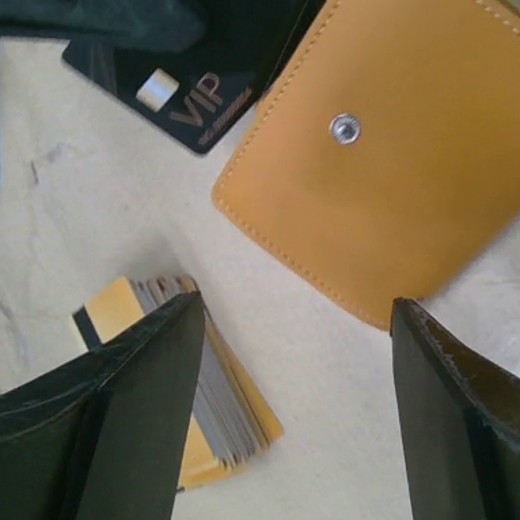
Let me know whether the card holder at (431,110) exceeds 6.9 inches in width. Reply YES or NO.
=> NO
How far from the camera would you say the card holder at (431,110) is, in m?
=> 0.162 metres
